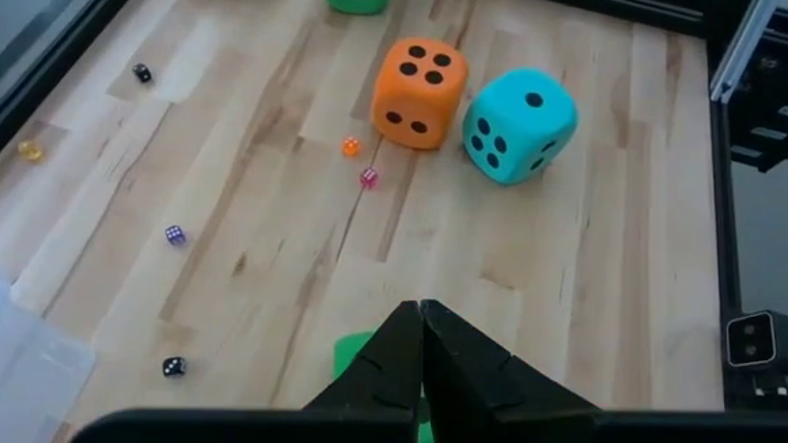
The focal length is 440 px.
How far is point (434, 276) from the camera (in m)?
0.413
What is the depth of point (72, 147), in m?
0.447
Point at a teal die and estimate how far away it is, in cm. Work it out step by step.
Pixel: (522, 117)
Opposite edges: (477, 164), (558, 83)
Apparent size = √((558 − 477)² + (164 − 83)²) = 115 px
Actual size ≈ 10.7 cm
Depth = focal length × actual size / apparent size = 440 × 10.7 / 115 = 40.9 cm
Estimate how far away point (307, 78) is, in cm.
50.7
